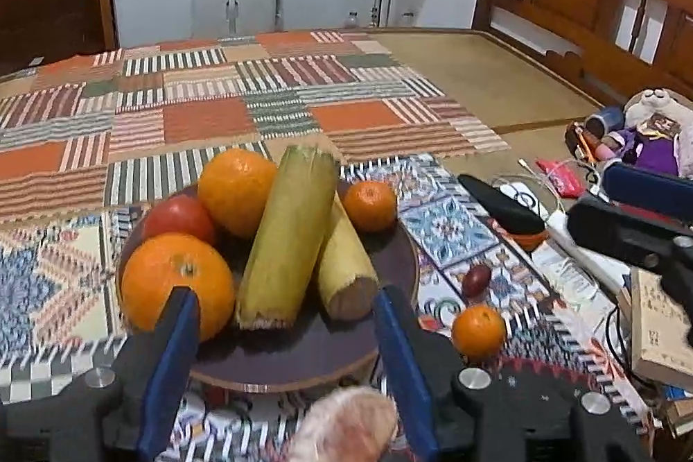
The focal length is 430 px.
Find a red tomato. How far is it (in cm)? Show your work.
Position in the image: (178, 214)
Edge pixels: (146, 216), (213, 221)
Apparent span = √((213 − 146)² + (221 − 216)²) = 67 px
Physical span ≈ 4.4 cm
Distance from the camera = focal length × physical span ÷ apparent span = 430 × 4.4 ÷ 67 = 28.2 cm
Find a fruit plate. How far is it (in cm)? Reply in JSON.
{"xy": [317, 349], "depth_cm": 22.7}
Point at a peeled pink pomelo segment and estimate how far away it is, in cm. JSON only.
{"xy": [336, 449], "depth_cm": 17.0}
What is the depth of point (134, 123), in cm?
84.8
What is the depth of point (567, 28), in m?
1.146
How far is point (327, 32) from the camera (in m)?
1.384
